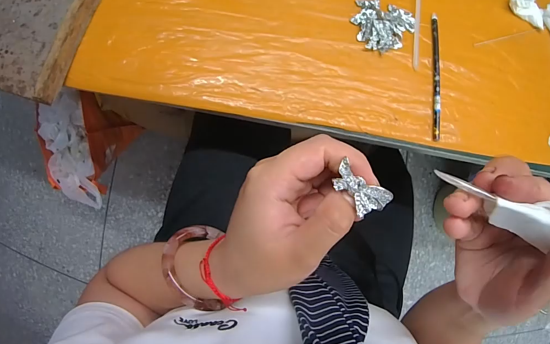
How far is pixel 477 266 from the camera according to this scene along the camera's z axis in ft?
0.583

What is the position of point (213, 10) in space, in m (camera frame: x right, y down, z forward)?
(-0.075, -0.187, 0.360)

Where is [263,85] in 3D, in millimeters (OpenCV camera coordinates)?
(-13, -93, 356)

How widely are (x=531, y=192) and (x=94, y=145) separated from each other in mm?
795

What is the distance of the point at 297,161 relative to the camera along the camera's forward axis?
0.542 ft

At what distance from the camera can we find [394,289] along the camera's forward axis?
50.9 centimetres

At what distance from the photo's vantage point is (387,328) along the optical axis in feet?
0.816

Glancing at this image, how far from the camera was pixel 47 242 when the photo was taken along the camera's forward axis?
1.057 m

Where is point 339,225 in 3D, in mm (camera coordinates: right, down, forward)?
(30, 25, 156)

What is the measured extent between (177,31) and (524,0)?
1.620 feet

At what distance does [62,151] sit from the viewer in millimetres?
696

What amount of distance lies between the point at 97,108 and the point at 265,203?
0.722 meters

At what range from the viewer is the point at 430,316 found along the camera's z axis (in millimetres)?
254

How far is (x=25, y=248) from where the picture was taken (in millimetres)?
1049

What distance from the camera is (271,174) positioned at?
6.56 inches
